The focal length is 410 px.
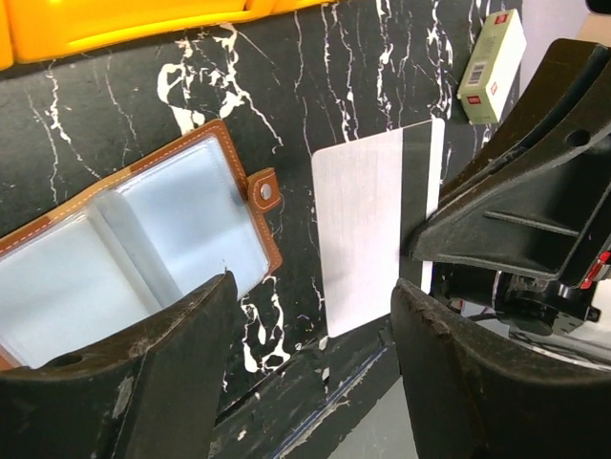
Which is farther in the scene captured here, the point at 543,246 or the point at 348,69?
the point at 348,69

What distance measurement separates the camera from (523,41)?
0.47m

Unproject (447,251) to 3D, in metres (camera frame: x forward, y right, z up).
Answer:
(0.171, 0.059, -0.009)

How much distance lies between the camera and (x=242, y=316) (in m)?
0.28

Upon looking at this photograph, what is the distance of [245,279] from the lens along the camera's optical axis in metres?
0.26

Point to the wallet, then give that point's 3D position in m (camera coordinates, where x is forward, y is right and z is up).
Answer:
(111,258), at (0.196, -0.091, -0.014)

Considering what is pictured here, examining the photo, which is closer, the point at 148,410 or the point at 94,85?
the point at 148,410

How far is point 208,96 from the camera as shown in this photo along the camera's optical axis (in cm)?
23.2

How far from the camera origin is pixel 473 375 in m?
0.07

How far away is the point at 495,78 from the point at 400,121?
0.469 feet

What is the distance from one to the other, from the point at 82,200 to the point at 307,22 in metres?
0.18

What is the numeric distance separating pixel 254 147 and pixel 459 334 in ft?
0.65

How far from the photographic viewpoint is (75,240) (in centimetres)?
18.4

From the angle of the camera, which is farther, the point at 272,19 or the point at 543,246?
the point at 272,19

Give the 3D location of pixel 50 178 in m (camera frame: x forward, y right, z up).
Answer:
(0.182, -0.112, 0.022)

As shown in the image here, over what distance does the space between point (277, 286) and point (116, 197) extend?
0.13m

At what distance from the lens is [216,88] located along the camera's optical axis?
23.4 centimetres

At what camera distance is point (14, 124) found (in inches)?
6.72
